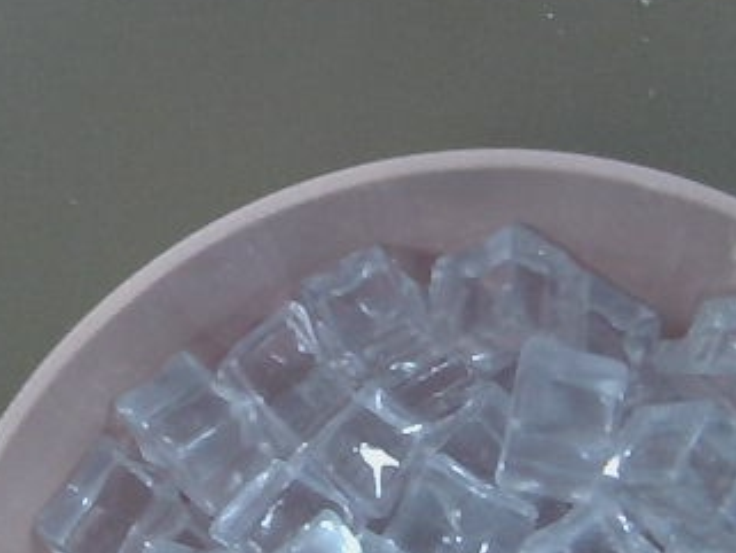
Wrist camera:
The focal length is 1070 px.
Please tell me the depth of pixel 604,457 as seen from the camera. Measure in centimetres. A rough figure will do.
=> About 21 cm
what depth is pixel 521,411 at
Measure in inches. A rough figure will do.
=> About 8 in
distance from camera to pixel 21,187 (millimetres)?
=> About 282 mm
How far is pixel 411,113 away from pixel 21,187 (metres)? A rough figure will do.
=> About 0.11 m
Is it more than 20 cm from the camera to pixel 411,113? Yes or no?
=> Yes
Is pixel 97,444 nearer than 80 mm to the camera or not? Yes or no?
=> No
